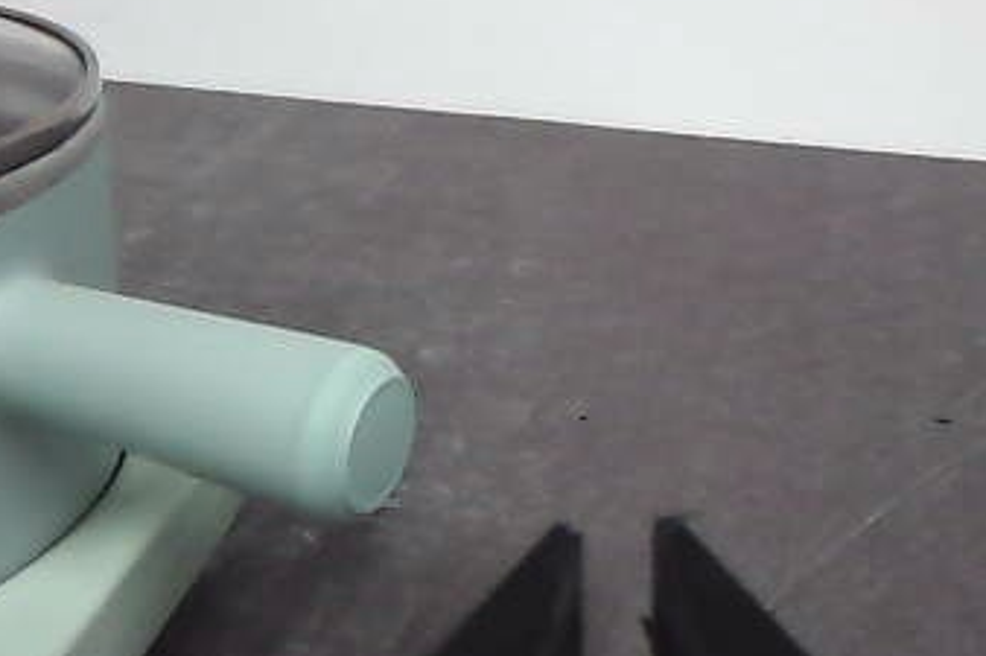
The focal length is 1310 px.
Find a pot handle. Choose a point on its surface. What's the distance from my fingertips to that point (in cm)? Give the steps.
Where the fingertips would meet: pixel (623, 567), depth ≈ 12.3 cm
Pot handle: pixel (301, 418), depth ≈ 22.5 cm
Forward = object depth − fingertip depth = 22.5 − 12.3 = 10.2 cm
Right of the fingertips ≈ -5.4 cm
Down from the fingertips ≈ -0.1 cm
Total distance = √(forward² + right² + down²) = √(10.2² + (-5.4)² + (-0.1)²) = 11.5 cm
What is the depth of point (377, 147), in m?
0.694
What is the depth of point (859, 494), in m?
0.422
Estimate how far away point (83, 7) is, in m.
0.770
